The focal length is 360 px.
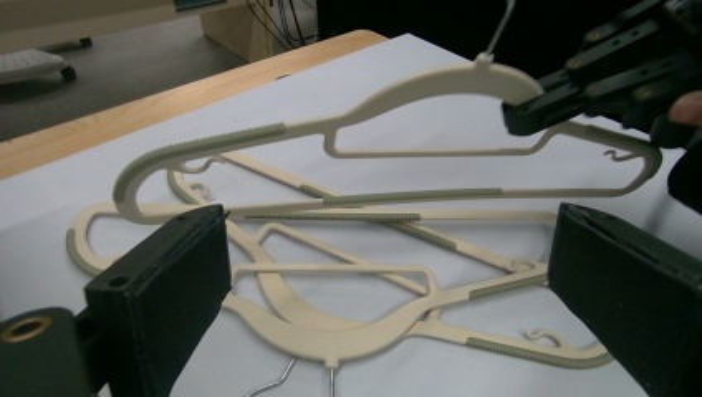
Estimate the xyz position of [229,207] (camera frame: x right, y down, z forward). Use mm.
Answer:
(-103, 9, 307)

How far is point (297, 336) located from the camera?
0.234 m

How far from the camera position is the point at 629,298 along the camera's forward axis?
70 millimetres

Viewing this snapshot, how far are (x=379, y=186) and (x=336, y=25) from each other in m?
1.315

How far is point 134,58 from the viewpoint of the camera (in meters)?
1.686

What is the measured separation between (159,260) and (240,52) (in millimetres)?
1922

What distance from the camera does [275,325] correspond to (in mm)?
238

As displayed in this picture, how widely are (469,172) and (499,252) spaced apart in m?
0.101

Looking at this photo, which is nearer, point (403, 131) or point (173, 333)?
point (173, 333)

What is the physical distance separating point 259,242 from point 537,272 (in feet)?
0.728

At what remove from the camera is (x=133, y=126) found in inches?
16.27

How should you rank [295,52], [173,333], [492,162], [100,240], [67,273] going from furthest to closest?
1. [295,52]
2. [492,162]
3. [100,240]
4. [67,273]
5. [173,333]

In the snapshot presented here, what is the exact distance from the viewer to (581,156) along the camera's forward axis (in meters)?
0.409

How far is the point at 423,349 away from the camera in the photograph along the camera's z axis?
0.238 meters

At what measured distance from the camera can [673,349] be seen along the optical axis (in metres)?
0.061

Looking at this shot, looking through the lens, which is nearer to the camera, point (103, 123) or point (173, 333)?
point (173, 333)

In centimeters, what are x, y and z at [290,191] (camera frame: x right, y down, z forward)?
(-5.5, -0.6, 33.3)
